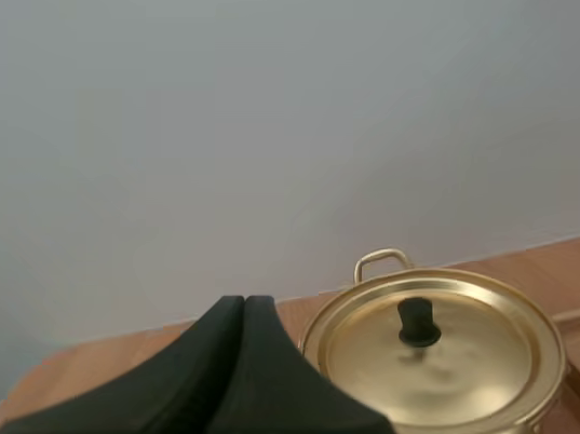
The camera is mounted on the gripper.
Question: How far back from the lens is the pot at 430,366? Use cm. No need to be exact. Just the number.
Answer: 26

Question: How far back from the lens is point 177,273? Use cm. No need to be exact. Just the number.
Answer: 49

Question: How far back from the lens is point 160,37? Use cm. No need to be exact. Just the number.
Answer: 39

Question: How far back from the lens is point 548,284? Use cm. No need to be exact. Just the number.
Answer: 42

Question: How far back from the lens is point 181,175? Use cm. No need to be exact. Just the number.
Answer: 44

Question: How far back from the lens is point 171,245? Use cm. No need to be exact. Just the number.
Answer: 48

